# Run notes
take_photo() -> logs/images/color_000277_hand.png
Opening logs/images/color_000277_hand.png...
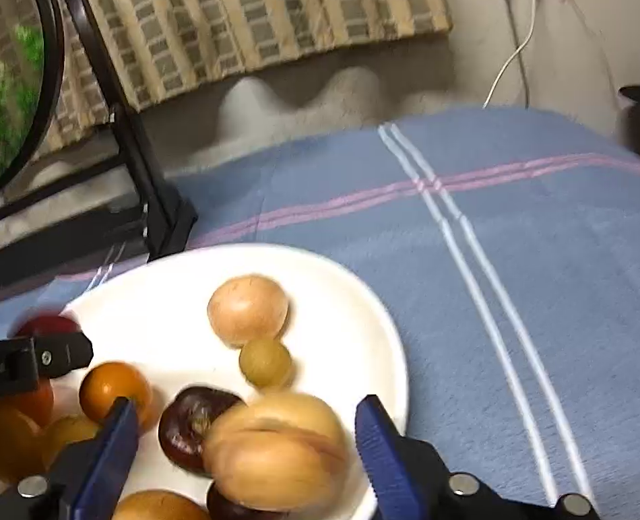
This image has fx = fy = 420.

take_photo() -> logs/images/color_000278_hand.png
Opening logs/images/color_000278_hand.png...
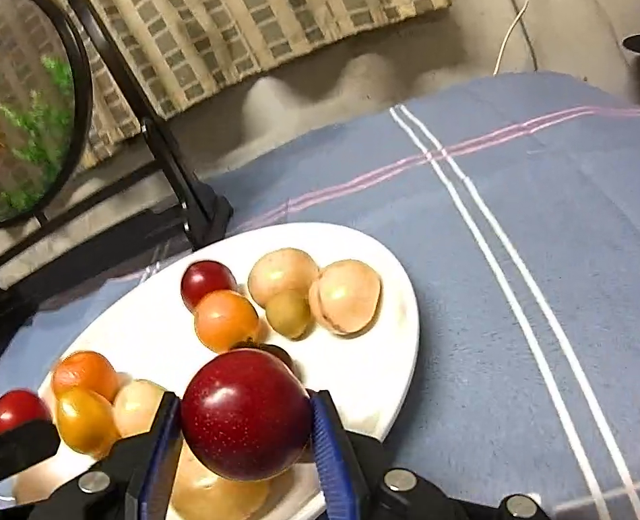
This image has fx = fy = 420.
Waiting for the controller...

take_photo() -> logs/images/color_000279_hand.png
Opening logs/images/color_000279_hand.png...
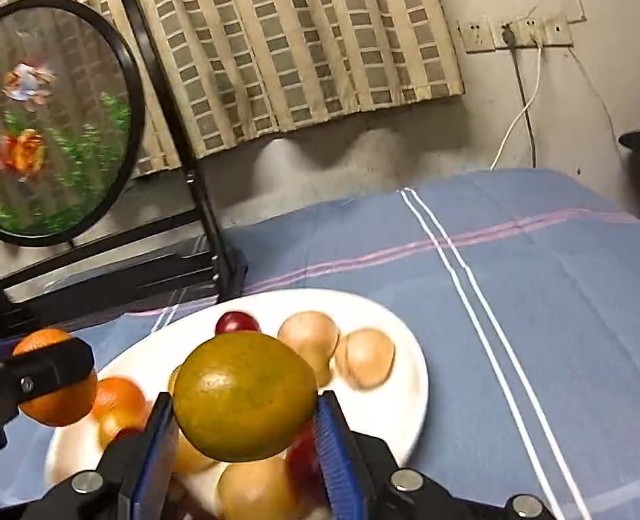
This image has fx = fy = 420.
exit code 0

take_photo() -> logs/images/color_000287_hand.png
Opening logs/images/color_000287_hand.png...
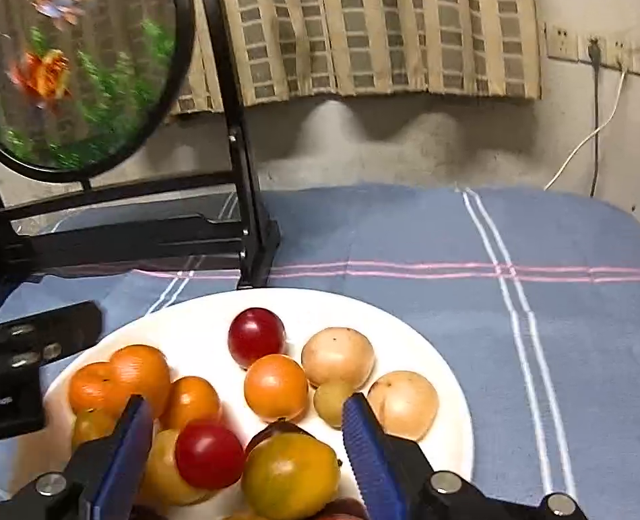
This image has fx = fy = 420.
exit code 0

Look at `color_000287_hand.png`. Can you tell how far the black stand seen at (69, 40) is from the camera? 11.8 inches from the camera.
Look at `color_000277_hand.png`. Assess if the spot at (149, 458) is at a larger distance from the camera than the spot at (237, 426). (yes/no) Yes
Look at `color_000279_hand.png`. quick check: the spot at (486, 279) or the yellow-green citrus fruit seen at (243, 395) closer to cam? The nearer one is the yellow-green citrus fruit seen at (243, 395).
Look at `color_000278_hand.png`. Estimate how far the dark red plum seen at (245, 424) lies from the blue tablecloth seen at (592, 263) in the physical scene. I'd say 7.3 inches.
